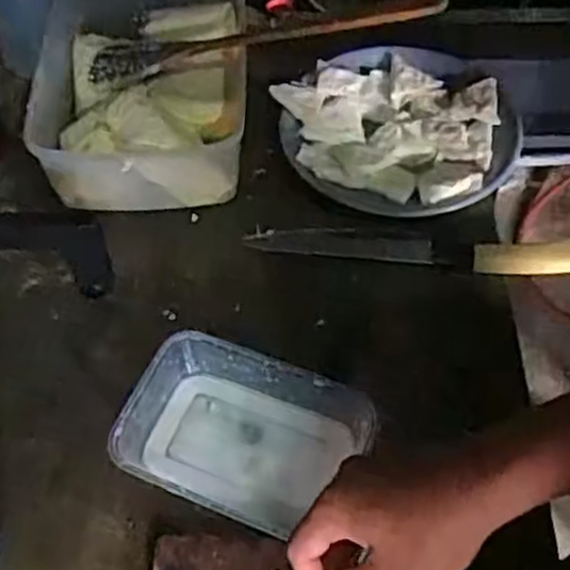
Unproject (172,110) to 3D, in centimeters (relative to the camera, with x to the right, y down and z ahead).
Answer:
(-10.6, -16.5, 74.7)

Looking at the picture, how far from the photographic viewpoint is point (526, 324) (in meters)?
1.564

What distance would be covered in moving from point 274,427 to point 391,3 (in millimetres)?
854

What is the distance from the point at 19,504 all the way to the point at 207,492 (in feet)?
0.437

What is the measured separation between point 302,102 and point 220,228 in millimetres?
152

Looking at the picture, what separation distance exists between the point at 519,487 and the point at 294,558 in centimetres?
13.5

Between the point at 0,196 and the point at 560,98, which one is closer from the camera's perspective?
the point at 0,196

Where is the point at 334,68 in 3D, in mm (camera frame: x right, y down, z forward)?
(49, -215, 794)

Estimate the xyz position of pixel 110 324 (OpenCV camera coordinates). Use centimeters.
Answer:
(-14.8, 3.3, 67.7)

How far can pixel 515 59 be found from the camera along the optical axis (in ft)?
2.813

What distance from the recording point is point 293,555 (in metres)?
0.461

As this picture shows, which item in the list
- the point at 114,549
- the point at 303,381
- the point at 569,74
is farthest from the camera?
the point at 569,74

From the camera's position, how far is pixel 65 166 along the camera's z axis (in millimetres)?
678

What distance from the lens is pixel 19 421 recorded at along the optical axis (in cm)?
61.4

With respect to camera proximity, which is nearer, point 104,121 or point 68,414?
point 68,414

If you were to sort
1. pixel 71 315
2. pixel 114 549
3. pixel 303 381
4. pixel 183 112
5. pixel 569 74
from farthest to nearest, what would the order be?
pixel 569 74 → pixel 183 112 → pixel 71 315 → pixel 303 381 → pixel 114 549

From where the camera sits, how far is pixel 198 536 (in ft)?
1.772

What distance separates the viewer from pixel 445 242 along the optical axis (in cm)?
69.8

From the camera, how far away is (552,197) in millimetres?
1779

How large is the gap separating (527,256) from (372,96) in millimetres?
230

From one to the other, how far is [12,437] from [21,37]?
0.416m

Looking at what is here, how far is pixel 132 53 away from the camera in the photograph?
754mm

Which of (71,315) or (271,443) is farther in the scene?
(71,315)
